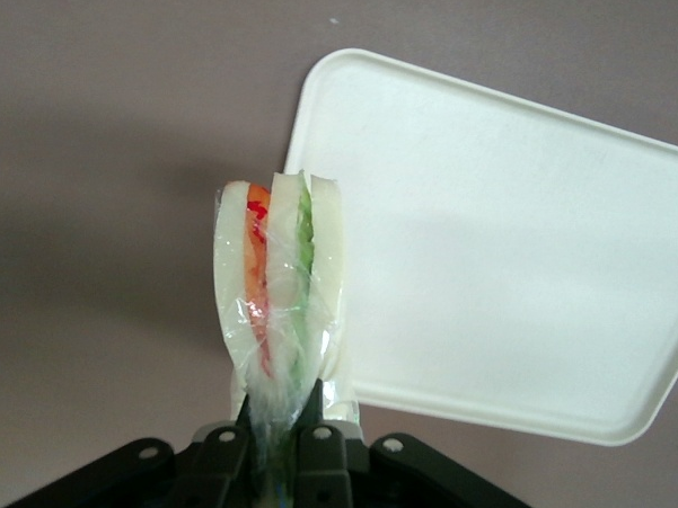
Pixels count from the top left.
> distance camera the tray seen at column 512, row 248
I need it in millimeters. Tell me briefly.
Roughly 367mm from the viewpoint.
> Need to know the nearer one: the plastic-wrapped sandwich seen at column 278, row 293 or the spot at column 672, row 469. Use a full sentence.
The plastic-wrapped sandwich seen at column 278, row 293 is the nearer one.
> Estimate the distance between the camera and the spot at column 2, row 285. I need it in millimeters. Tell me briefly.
Looks like 343mm.
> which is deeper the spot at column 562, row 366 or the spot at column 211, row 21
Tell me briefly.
The spot at column 562, row 366, I'd say.
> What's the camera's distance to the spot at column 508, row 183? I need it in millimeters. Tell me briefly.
Maybe 351mm.
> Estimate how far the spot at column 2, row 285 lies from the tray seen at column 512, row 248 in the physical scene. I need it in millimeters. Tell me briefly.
About 411mm, straight-line.
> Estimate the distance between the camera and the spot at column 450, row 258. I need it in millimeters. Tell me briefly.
Roughly 366mm.
